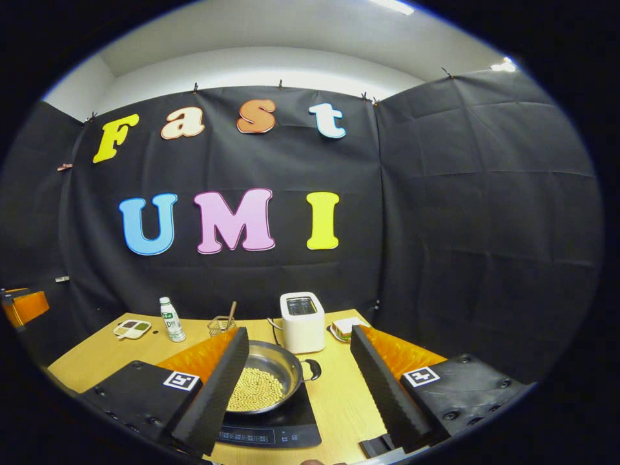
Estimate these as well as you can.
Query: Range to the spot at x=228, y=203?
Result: That's 35.0 inches.
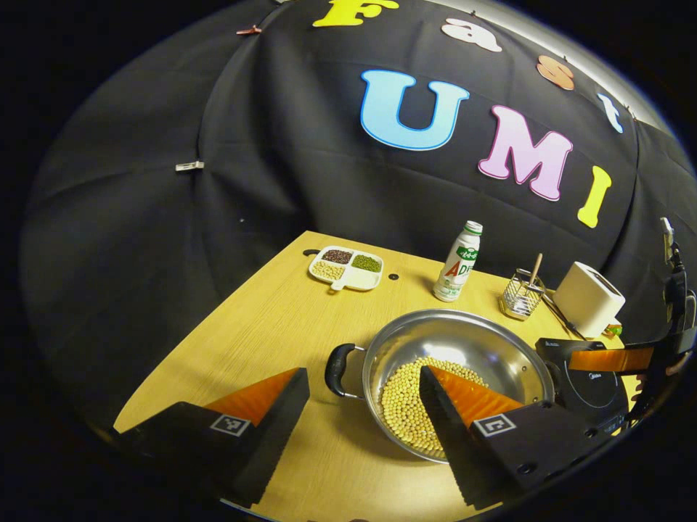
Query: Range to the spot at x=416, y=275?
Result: That's 22.8 inches.
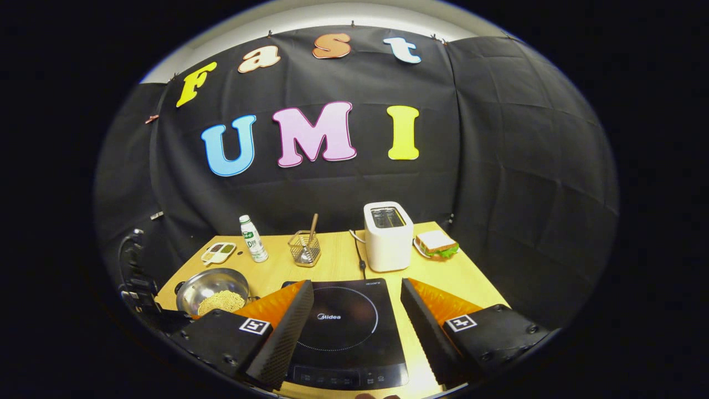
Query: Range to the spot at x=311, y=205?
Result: That's 33.6 inches.
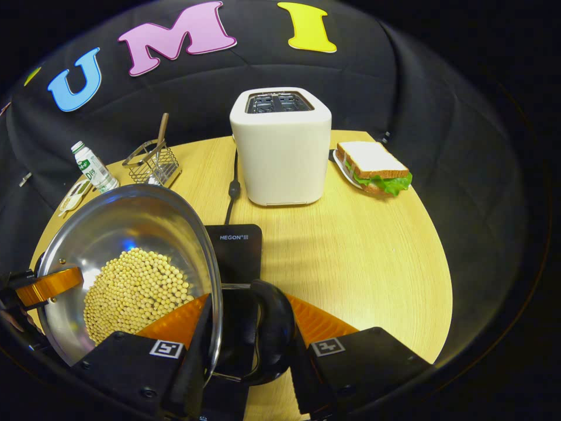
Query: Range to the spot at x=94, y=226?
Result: That's 5.7 inches.
